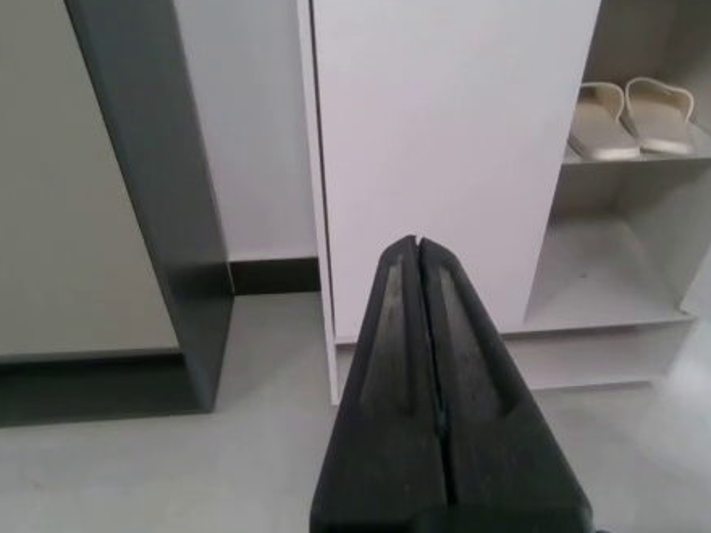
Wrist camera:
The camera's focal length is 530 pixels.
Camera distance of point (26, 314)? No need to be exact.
53 cm
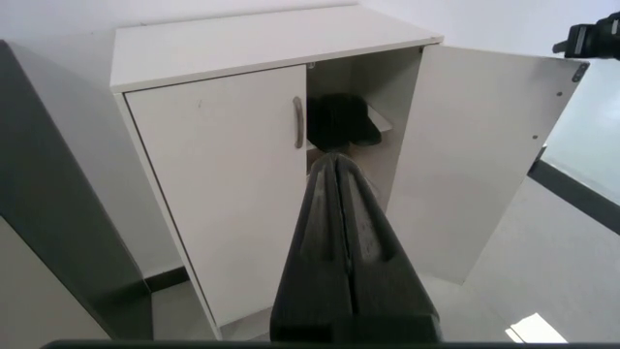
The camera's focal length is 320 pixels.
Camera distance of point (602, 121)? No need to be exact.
108 cm
